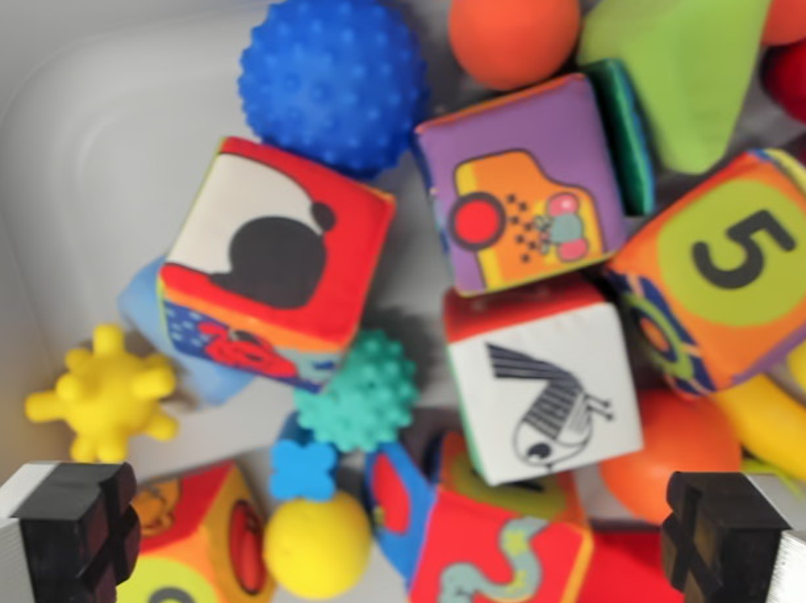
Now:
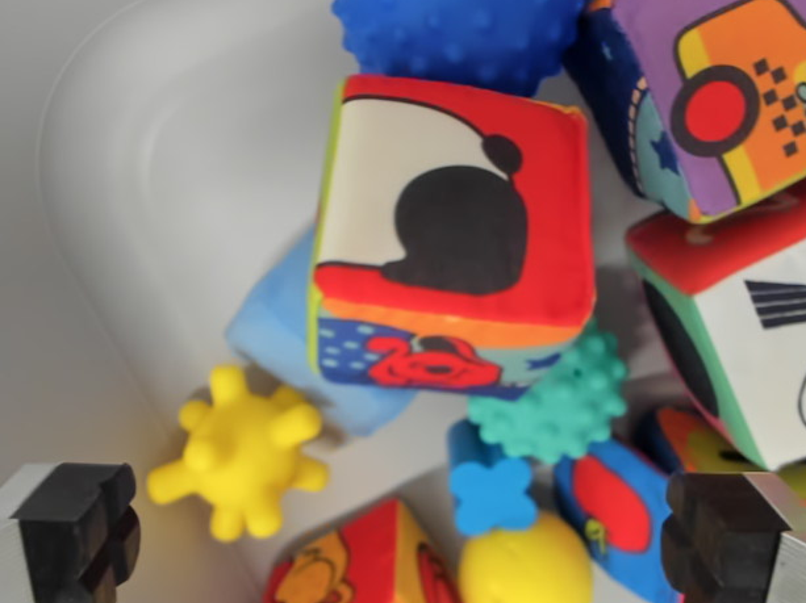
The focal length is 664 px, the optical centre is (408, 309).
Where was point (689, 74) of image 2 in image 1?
[461, 192]
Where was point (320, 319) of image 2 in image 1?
[164, 302]
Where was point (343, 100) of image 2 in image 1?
[219, 152]
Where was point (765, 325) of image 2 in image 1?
[496, 376]
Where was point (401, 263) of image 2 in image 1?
[226, 275]
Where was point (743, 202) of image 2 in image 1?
[488, 288]
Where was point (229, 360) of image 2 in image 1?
[116, 322]
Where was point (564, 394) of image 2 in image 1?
[357, 399]
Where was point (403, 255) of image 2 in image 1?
[228, 270]
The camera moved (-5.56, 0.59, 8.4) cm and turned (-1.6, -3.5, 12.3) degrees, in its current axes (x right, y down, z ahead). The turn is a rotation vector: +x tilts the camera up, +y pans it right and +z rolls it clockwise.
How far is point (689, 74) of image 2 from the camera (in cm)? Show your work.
Match in image 1: (461, 192)
Lens distortion: small
Corrected for the turn = (461, 192) rotated by (1.6, 3.5, -12.3) degrees = (474, 159)
Parallax in x = 474 − 689 = -215 px
Pixels from centre = 474 − 408 = 66 px
Depth = (focal length × move right − pixels from centre × move ahead) ÷ parallax = (664 × (-5.56) − 66 × 8.4) ÷ (-215) = (-3691.84 − 554.4) ÷ (-215) = -4246.24 ÷ (-215) = 19.7 cm
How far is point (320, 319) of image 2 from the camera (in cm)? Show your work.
Match in image 1: (164, 302)
Lens distortion: small
Corrected for the turn = (164, 302) rotated by (1.6, 3.5, -12.3) degrees = (211, 331)
Parallax in x = 211 − 320 = -109 px
Pixels from centre = 211 − 408 = -197 px
Depth = (focal length × move right − pixels from centre × move ahead) ÷ parallax = (664 × (-5.56) − (-197) × 8.4) ÷ (-109) = (-3691.84 − (-1654.8)) ÷ (-109) = -2037.04 ÷ (-109) = 18.7 cm
